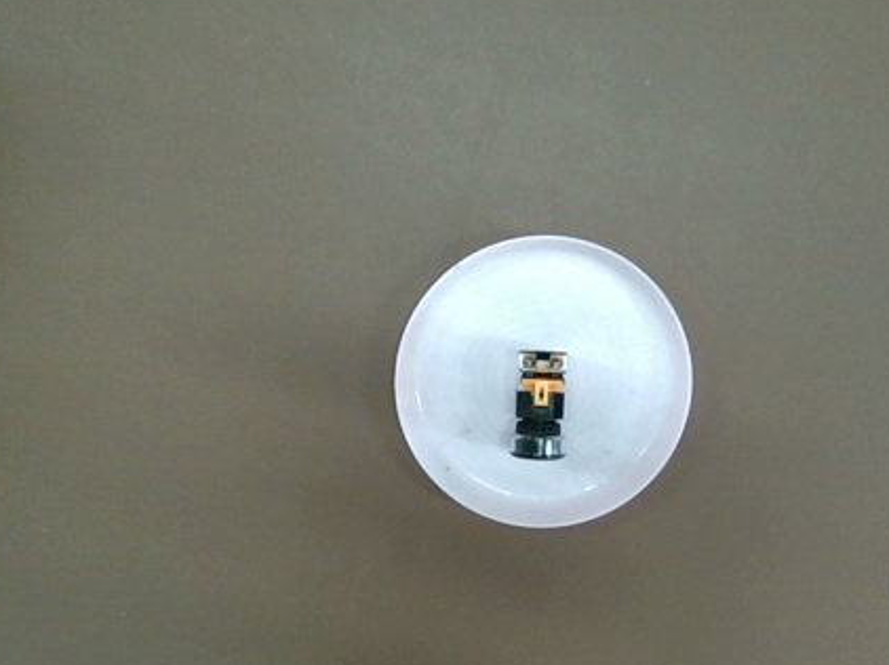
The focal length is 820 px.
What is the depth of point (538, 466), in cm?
53.1
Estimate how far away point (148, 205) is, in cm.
50.5
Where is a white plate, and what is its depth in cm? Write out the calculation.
Pixel: (561, 293)
Edge pixels: (397, 381), (692, 381)
Span in the image = 692 - 397 = 295 px
Physical span: about 18.4 cm
Distance from the camera = focal length * physical span / span in the image = 820 * 18.4 / 295 = 51.1 cm
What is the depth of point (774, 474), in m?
0.533
